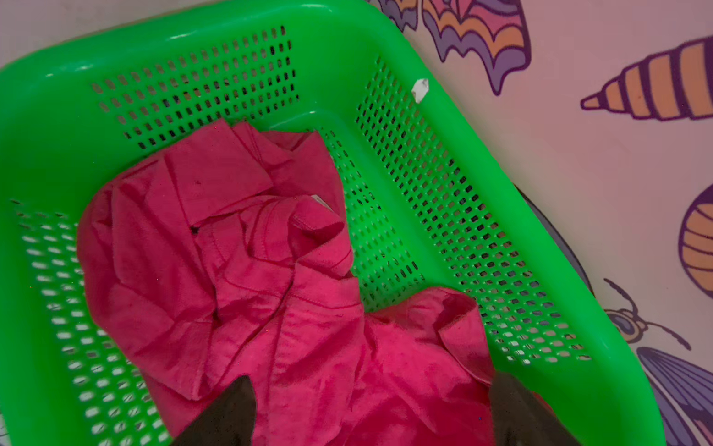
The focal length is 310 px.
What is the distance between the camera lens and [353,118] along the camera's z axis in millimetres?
287

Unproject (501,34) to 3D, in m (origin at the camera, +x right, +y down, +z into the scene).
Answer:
(0.084, -0.101, 0.171)

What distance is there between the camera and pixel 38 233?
17.1cm

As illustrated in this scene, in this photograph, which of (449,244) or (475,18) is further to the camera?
(449,244)

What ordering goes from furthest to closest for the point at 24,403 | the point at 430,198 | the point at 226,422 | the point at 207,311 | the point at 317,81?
the point at 317,81
the point at 430,198
the point at 207,311
the point at 24,403
the point at 226,422

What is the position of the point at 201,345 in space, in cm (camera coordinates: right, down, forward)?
(-9.2, 6.8, 19.2)

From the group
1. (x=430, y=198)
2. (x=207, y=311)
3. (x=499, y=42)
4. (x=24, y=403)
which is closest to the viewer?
(x=24, y=403)

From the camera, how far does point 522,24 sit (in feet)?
0.522

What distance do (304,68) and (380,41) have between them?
71mm

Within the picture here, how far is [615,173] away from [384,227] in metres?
0.169

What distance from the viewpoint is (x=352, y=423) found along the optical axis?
0.708ft

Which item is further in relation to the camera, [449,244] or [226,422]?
[449,244]

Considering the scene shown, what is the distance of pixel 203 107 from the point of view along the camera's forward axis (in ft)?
0.802

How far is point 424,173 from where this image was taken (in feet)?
0.803

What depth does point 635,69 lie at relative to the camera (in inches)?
5.09

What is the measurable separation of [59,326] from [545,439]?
20.0 cm

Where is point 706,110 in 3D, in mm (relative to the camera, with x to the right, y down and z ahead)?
(145, -43, 117)

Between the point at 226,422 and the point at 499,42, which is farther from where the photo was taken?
the point at 499,42

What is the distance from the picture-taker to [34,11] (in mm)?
183

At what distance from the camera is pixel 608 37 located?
13.1 centimetres

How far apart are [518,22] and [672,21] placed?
0.215 ft

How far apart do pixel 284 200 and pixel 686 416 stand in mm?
318

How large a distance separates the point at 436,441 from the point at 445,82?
23.7cm
